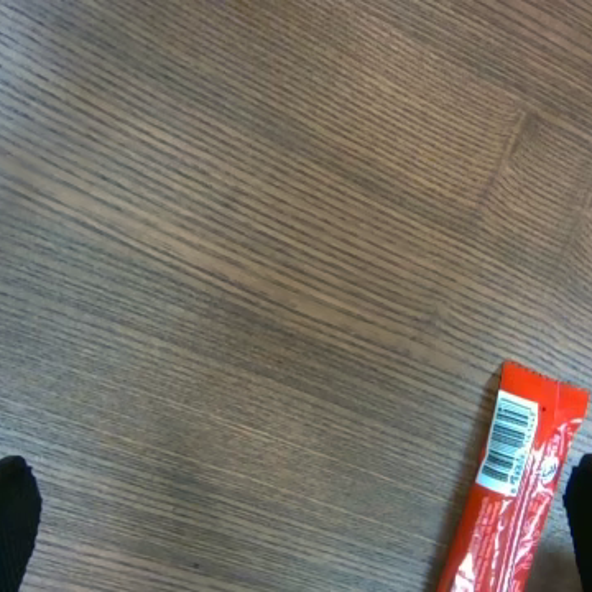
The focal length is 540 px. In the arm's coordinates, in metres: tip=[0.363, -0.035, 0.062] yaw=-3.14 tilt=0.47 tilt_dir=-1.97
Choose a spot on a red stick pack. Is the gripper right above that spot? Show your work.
Red stick pack: pixel (540, 408)
Where the gripper would land: (256, 398)
Error right in the picture ≈ 0.097 m
Error up in the picture ≈ -0.006 m
Picture right, in the arm's axes = (cos(yaw), sin(yaw)) = (cos(-3.14), sin(-3.14)) = (-1.000, -0.002)
Picture up, in the arm's axes = (-sin(yaw), cos(yaw)) = (0.002, -1.000)
Move = error right × picture right + error up × picture up = 0.097 × (-1.000, -0.002) + (-0.006) × (0.002, -1.000) = (-0.097, 0.006) m
Target = tip + move = (0.363, -0.035) + (-0.097, 0.006) = (0.266, -0.029) m
Length of the move = √((-0.097)² + 0.006²) = 0.097 m
Lined up (within 0.02 m)? 0.097 ≥ 0.02, so no
